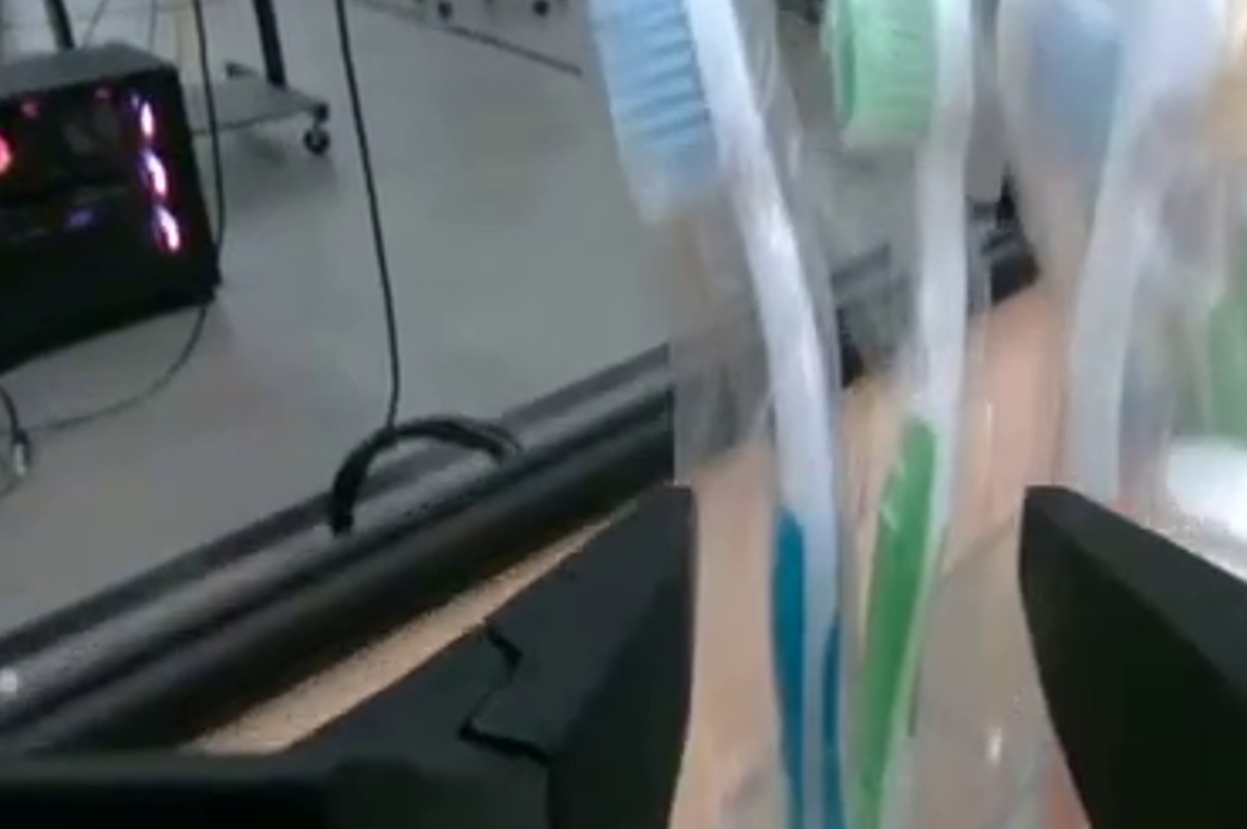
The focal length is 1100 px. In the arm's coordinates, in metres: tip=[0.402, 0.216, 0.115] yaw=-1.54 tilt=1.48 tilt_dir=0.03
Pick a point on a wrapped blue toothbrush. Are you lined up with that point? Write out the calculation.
Wrapped blue toothbrush: at (797, 561)
Where the gripper would land if lowered vertically: (842, 645)
Offset right in the image ~ -0.005 m
Offset up in the image ~ 0.002 m
Image right, in the arm's axes = (cos(yaw), sin(yaw)) = (cos(-1.54), sin(-1.54)) = (0.031, -1.000)
Image up, in the arm's axes = (-sin(yaw), cos(yaw)) = (1.000, 0.031)
Move = offset right * image right + offset up * image up = -0.005 * (0.031, -1.000) + 0.002 * (1.000, 0.031) = (0.002, 0.005) m
New position = tip + move = (0.402, 0.216) + (0.002, 0.005) = (0.404, 0.221) m
Length of the move = sqrt(0.002**2 + 0.005**2) = 0.005 m
Lined up (within 0.02 m)? 0.005 < 0.02, so yes
